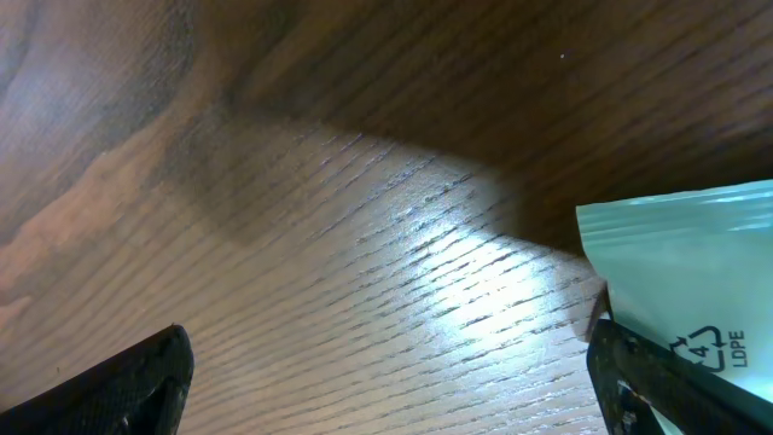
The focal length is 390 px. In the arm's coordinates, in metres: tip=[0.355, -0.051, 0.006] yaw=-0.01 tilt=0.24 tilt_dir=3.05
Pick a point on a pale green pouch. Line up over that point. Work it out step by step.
Pale green pouch: pixel (680, 245)
Where the gripper would land: (398, 312)
Offset right in the image: about 0.059 m
Offset up in the image: about 0.034 m
Image right, in the arm's axes = (cos(yaw), sin(yaw)) = (cos(-0.01), sin(-0.01)) = (1.000, -0.010)
Image up, in the arm's axes = (-sin(yaw), cos(yaw)) = (0.010, 1.000)
Move = offset right * image right + offset up * image up = 0.059 * (1.000, -0.010) + 0.034 * (0.010, 1.000) = (0.059, 0.033) m
Target = tip + move = (0.355, -0.051) + (0.059, 0.033) = (0.414, -0.018) m
Length of the move = sqrt(0.059^2 + 0.033^2) = 0.068 m
Lined up already (within 0.02 m)? 0.068 >= 0.02, so no
